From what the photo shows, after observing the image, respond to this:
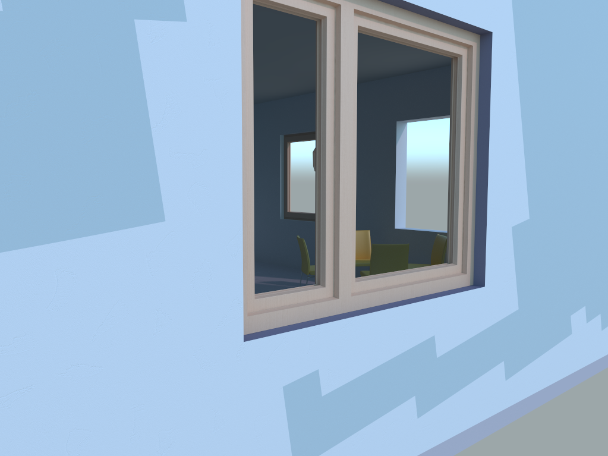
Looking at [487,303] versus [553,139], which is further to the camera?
[553,139]

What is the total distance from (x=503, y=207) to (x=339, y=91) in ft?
4.03

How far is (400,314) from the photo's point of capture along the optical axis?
2.26 m

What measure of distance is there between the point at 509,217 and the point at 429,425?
1155mm

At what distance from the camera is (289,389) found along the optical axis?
6.16 ft

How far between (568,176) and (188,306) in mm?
2630

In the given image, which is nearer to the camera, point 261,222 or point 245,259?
point 245,259

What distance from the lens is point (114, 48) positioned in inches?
55.2

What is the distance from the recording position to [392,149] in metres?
6.27

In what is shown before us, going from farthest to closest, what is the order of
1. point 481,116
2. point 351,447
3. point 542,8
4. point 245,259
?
point 542,8, point 481,116, point 351,447, point 245,259

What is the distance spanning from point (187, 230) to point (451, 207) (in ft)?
5.15

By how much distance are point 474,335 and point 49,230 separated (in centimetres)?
207

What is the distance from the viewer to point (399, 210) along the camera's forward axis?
6.33m

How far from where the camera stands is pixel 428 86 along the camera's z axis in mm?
5842

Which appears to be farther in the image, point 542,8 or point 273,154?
point 273,154

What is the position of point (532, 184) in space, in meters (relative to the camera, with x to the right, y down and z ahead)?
(1.28, -0.25, 2.95)

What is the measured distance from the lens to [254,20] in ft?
13.4

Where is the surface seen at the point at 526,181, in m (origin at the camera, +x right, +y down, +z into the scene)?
(1.23, -0.26, 2.90)

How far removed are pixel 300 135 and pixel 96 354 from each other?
6475 mm

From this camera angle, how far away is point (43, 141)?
1.30 m

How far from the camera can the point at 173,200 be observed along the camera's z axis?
1.54m

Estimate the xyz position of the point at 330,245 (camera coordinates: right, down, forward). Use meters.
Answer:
(0.10, 0.07, 2.09)

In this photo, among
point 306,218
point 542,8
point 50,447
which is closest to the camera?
point 50,447
